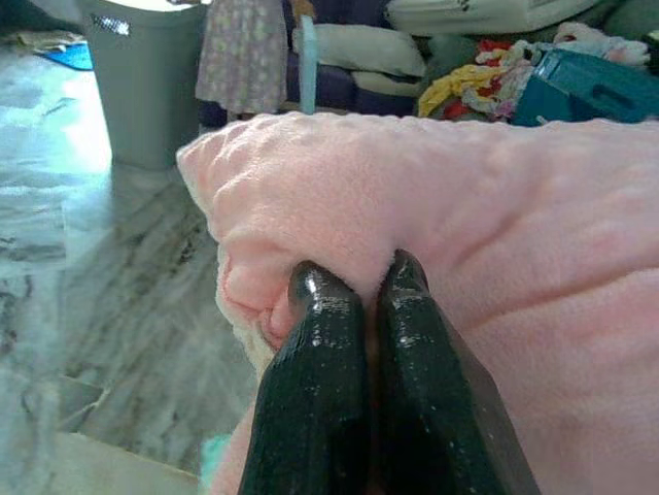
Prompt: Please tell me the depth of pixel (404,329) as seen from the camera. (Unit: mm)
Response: 68 mm

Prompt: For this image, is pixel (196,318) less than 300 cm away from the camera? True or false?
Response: True

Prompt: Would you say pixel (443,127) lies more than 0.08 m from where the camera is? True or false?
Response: True

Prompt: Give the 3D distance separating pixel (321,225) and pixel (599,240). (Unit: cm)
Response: 7.9 cm

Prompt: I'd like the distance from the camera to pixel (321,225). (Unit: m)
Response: 0.092 m

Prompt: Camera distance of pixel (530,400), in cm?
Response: 8.8 cm

